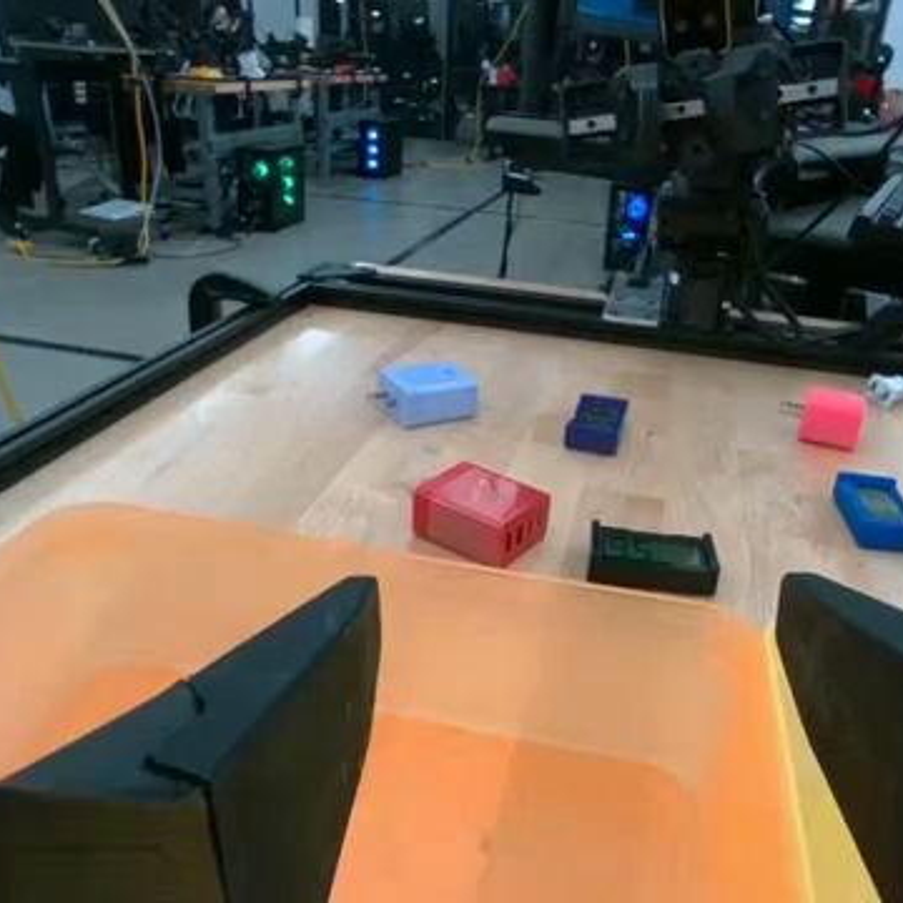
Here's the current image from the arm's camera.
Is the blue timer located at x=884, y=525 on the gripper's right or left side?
Should be right.
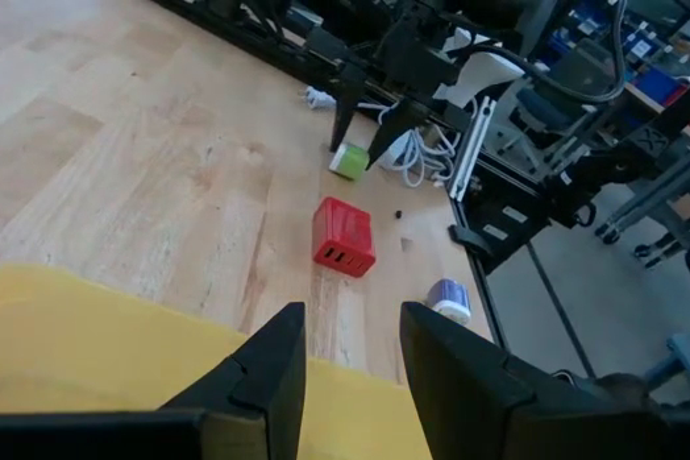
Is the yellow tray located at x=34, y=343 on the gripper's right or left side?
Should be left.
